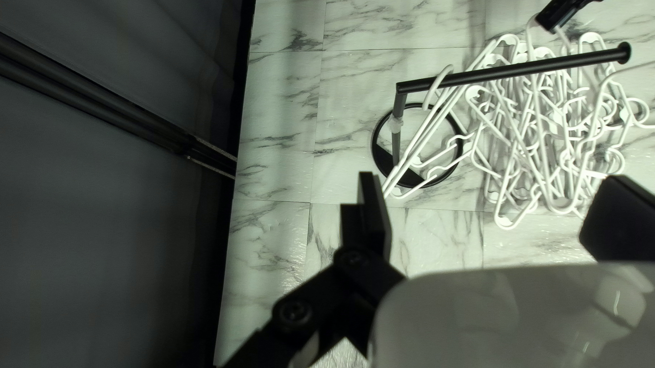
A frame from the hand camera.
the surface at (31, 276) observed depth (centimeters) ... 46
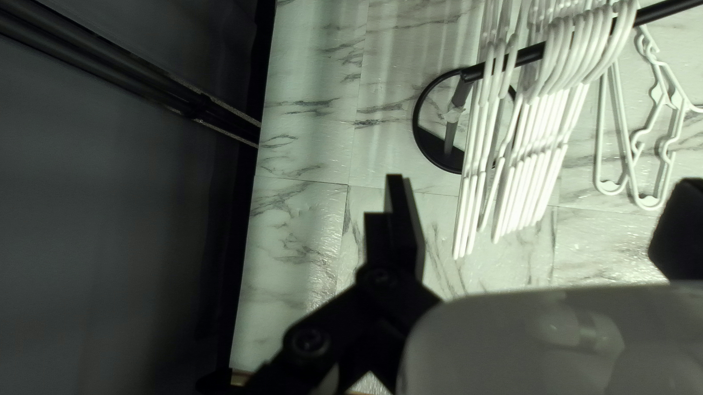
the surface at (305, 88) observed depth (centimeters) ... 72
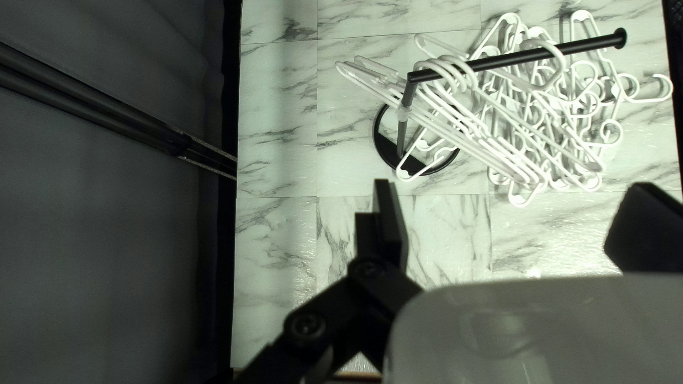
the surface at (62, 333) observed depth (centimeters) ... 48
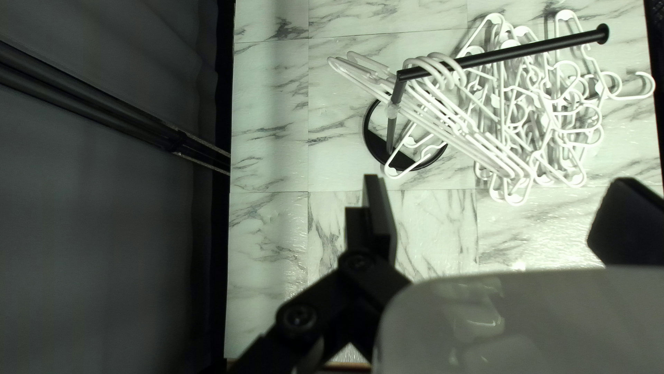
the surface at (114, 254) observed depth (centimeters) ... 58
